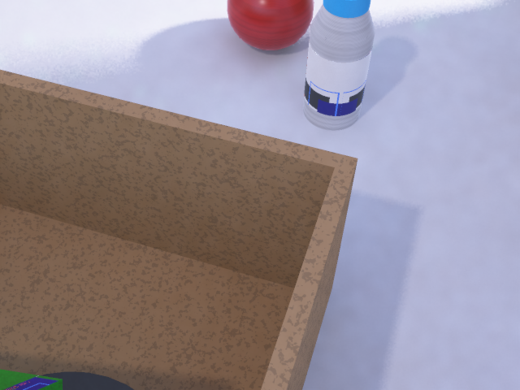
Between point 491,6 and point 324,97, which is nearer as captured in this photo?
point 324,97

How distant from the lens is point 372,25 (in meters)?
0.452

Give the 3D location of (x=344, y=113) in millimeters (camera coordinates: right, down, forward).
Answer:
(59, -58, 493)

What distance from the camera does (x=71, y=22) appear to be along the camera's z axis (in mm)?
575

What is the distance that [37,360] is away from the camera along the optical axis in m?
0.388

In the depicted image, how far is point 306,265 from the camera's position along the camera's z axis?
292mm

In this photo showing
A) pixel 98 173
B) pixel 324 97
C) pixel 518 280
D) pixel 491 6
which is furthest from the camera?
pixel 491 6

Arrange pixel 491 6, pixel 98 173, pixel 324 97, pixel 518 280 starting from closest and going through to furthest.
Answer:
pixel 98 173, pixel 518 280, pixel 324 97, pixel 491 6

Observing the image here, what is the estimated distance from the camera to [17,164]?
0.410 meters

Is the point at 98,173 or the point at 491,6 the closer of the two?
the point at 98,173

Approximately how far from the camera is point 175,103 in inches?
20.45

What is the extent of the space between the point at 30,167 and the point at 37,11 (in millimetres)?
228

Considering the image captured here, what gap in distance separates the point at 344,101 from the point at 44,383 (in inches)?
12.09

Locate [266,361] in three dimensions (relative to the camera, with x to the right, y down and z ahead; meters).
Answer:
(0.003, 0.093, 0.390)

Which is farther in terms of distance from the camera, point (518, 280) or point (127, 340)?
point (518, 280)

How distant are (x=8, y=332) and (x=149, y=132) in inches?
5.88

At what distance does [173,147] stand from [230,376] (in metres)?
0.131

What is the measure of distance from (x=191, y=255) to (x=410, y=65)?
0.246 m

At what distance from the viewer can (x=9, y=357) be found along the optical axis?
1.275 ft

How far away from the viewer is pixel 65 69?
54.0 cm

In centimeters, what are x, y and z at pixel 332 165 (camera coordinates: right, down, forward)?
(3.4, -1.4, 32.6)

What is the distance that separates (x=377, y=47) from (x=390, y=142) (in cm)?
10.3

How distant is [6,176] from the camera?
1.392ft
